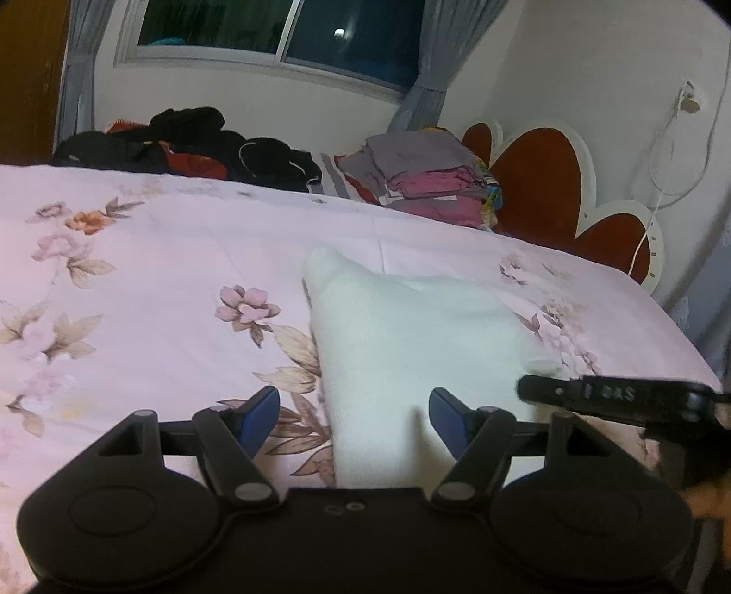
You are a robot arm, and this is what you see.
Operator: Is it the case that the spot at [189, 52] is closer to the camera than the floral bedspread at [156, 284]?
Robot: no
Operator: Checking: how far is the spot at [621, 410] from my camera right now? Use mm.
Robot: Around 141 millimeters.
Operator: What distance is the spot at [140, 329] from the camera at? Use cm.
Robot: About 19.6 centimeters.
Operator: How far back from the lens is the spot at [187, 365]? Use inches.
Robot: Approximately 7.5 inches.
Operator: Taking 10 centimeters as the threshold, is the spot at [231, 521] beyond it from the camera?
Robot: no
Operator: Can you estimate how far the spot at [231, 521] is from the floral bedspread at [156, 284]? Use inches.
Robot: approx 9.3 inches
